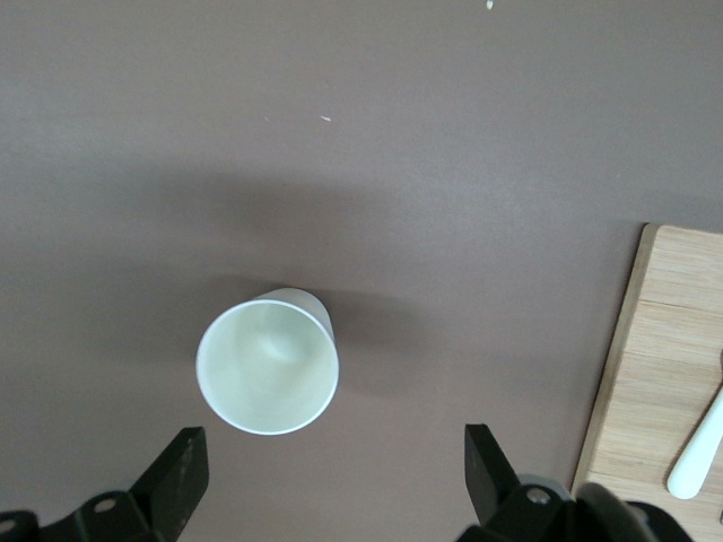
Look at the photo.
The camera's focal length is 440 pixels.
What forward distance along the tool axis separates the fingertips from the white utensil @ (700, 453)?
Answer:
0.131 meters
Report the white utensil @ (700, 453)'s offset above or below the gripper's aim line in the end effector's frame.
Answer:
Down by 0.084 meters
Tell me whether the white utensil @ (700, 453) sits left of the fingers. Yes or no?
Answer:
No
